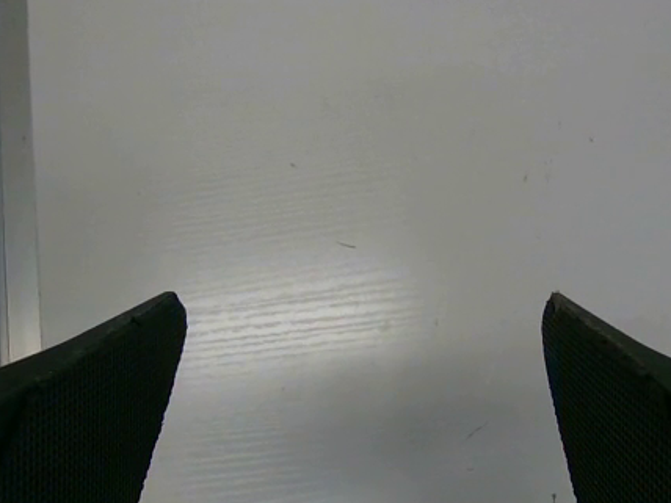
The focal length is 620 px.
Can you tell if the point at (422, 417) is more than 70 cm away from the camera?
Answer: no
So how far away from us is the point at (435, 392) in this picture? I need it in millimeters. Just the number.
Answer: 341
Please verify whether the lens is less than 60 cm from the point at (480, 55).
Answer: yes
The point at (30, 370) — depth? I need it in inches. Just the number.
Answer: 3.9
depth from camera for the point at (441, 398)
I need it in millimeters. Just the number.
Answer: 340
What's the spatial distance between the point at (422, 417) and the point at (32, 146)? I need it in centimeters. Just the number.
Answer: 27.2
